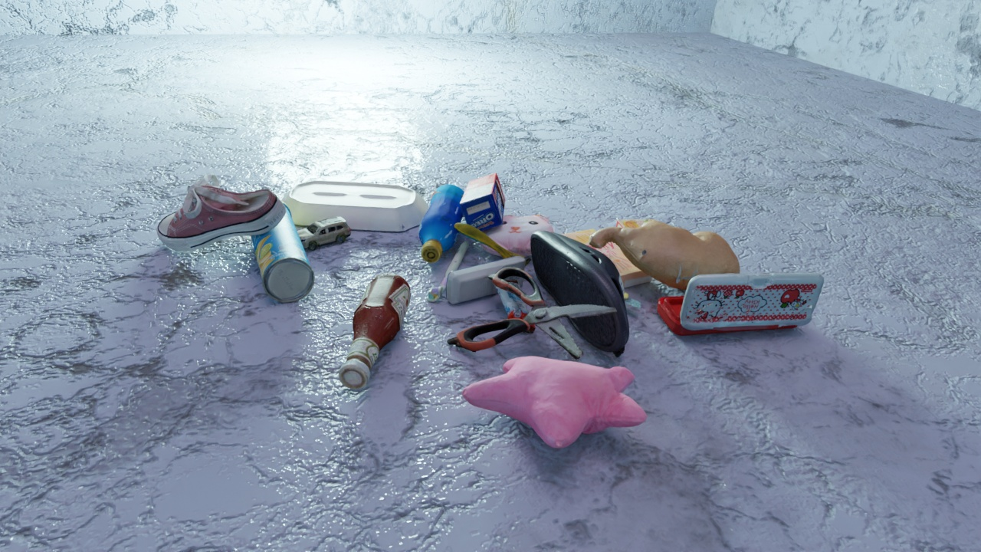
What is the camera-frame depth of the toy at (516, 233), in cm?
115.9
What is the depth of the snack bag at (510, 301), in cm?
95.9
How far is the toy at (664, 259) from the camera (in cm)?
105.1
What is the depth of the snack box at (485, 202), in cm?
119.0
